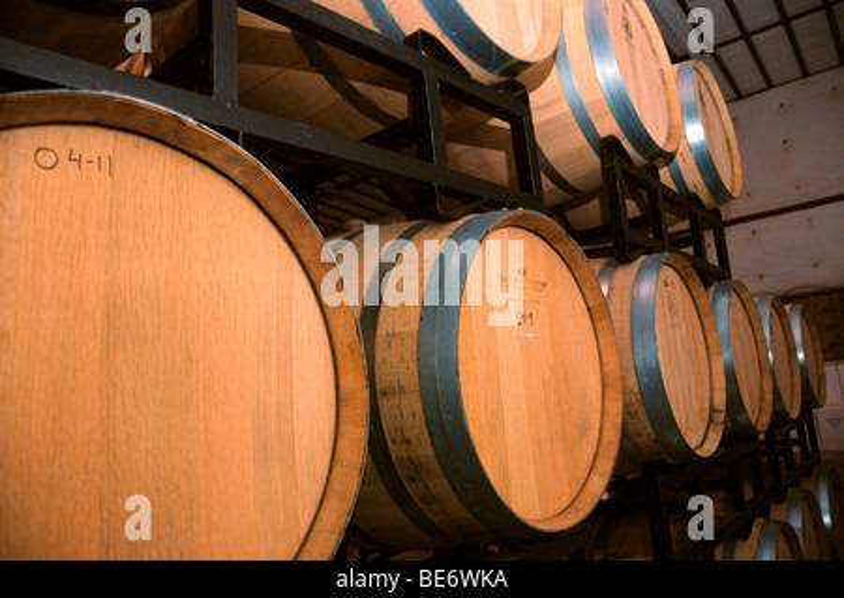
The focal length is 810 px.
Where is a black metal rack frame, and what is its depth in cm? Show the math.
Position in the image: (651, 220)
Edge pixels: (576, 197), (728, 257)
Apparent size = sqrt((728 - 576)^2 + (257 - 197)^2) = 163 px
True size: about 50.9 cm
Distance = focal length * true size / apparent size = 810 * 50.9 / 163 = 252.9 cm
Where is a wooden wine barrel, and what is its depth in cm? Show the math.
Position in the image: (481, 383)
Edge pixels: (481, 214), (481, 540)
Apparent size = 540 - 214 = 326 px
True size: about 61.5 cm
Distance = focal length * true size / apparent size = 810 * 61.5 / 326 = 152.8 cm
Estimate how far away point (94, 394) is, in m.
1.07
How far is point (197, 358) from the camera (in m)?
1.15
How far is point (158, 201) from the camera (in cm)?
114.3
